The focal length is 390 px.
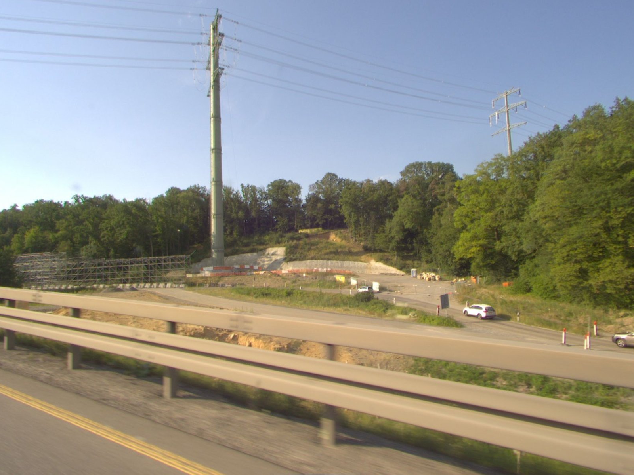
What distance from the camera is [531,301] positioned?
55.6 meters

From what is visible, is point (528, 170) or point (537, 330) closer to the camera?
point (537, 330)

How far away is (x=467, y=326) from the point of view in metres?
44.5

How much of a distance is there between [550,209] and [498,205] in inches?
806

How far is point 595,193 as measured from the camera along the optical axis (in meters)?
42.5

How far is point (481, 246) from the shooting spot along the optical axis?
249 feet

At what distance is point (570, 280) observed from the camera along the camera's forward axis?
139 feet

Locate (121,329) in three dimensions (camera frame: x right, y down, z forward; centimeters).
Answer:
(-2001, 903, 3947)

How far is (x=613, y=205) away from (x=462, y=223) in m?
38.1

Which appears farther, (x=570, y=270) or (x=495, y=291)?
(x=495, y=291)

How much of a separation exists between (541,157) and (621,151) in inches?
1041

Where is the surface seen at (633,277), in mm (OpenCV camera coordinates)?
(31751, 3898, 39170)

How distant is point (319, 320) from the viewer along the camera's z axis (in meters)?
48.3

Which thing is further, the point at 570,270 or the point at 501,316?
the point at 501,316

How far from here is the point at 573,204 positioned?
44.0 m

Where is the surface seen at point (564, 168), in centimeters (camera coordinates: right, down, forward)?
(3090, -832, 4896)

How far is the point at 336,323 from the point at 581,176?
33.2 m

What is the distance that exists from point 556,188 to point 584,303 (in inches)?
547

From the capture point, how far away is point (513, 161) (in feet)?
220

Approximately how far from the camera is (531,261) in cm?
5875

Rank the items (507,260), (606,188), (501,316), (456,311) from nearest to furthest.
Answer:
(606,188), (501,316), (456,311), (507,260)

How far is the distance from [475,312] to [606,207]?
17.8 metres

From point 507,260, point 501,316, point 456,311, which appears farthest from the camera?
point 507,260
